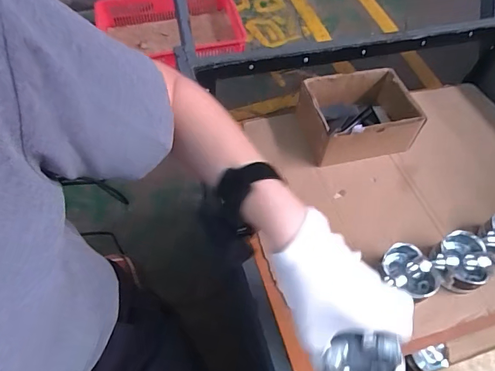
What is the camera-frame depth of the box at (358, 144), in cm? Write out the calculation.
Edges: (301, 129), (421, 107)
Real size parallel to the image plane ~ 24.3 cm
Size in the image = sqrt((421 - 301)**2 + (129 - 107)**2) = 122 px
Focal length ~ 380 px
Distance from the camera = focal length * real size / size in the image = 380 * 24.3 / 122 = 75.7 cm
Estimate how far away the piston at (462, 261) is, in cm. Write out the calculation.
Edges: (447, 235), (477, 288)
Real size parallel to the image plane ~ 9.8 cm
Size in the image = sqrt((477 - 447)**2 + (288 - 235)**2) = 61 px
Distance from the camera = focal length * real size / size in the image = 380 * 9.8 / 61 = 61.0 cm
